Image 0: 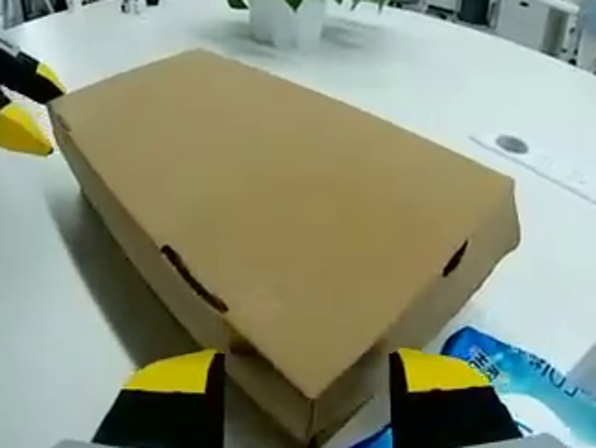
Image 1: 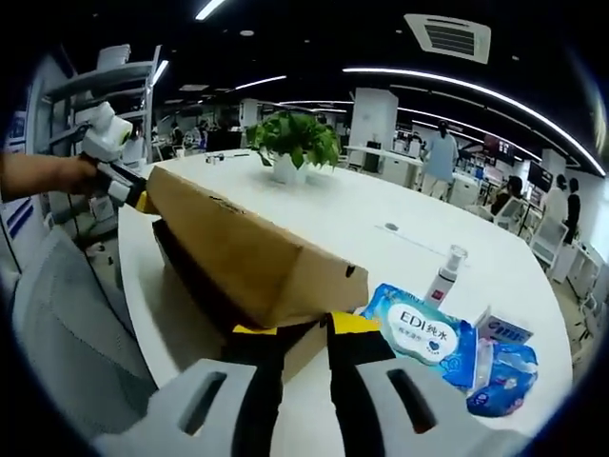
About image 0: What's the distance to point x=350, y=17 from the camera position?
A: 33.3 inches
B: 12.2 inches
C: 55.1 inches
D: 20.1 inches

A

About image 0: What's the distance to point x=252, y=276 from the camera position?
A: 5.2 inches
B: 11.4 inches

A

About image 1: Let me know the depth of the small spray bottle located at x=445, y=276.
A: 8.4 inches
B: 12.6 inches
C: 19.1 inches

A

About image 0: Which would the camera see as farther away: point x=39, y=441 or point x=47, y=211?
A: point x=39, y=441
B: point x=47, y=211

B

